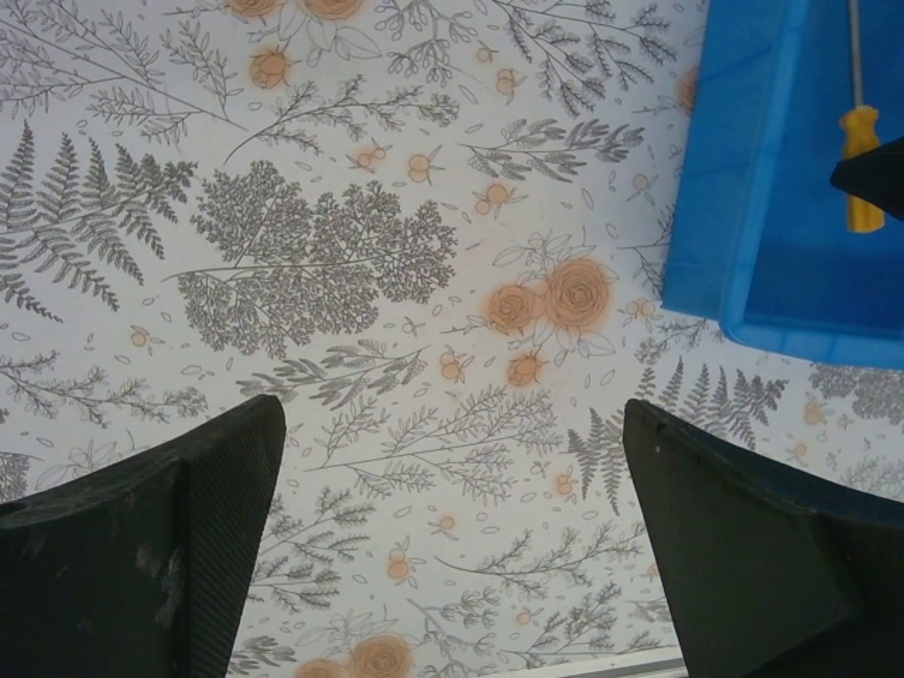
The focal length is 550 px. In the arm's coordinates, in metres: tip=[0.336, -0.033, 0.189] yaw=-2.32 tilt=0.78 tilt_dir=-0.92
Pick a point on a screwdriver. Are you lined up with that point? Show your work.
Screwdriver: at (858, 123)
Spot straight below the gripper: (404, 339)
Error right in the image ≈ 0.252 m
Error up in the image ≈ 0.122 m
Image right, in the arm's axes = (cos(yaw), sin(yaw)) = (cos(-2.32), sin(-2.32)) = (-0.681, -0.732)
Image up, in the arm's axes = (-sin(yaw), cos(yaw)) = (0.732, -0.681)
Move = error right × image right + error up × image up = 0.252 × (-0.681, -0.732) + 0.122 × (0.732, -0.681) = (-0.082, -0.268) m
Goal = tip + move = (0.336, -0.033) + (-0.082, -0.268) = (0.254, -0.301) m
Length of the move = √((-0.082)² + (-0.268)²) = 0.280 m
Lined up (within 0.02 m)? 0.280 ≥ 0.02, so no
